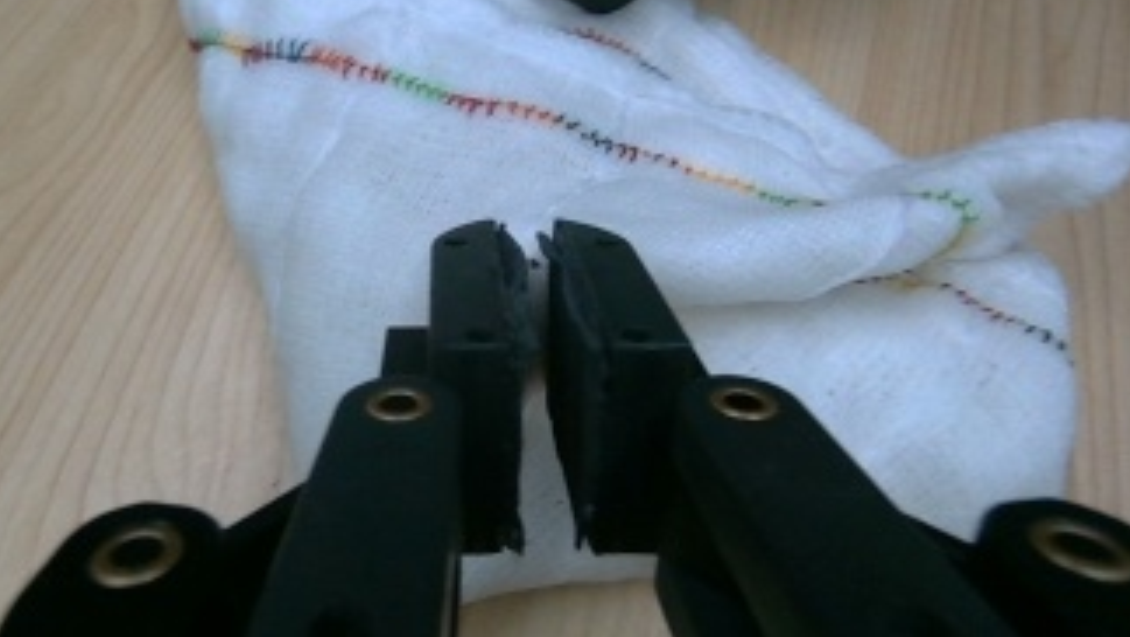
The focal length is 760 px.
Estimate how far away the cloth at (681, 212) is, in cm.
15.0
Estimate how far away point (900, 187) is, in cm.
13.1
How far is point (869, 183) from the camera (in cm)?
14.6
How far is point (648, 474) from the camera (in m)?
0.08
